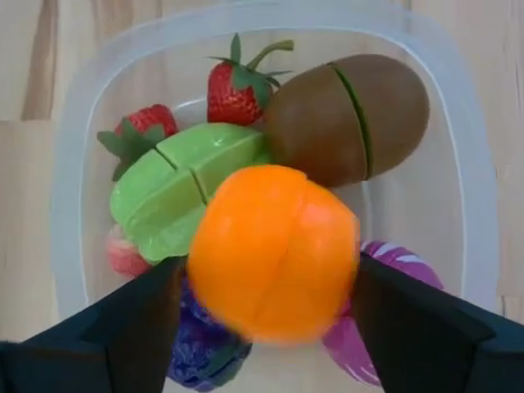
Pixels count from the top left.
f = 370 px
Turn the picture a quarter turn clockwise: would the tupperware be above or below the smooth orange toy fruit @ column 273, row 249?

below

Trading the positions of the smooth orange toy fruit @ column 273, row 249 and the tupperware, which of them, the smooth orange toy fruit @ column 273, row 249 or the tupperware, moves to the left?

the tupperware

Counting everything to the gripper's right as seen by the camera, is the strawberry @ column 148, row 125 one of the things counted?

no

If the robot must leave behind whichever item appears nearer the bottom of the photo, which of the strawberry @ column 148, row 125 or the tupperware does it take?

the strawberry

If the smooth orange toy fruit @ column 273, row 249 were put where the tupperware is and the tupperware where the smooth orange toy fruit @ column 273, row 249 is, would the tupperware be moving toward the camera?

yes

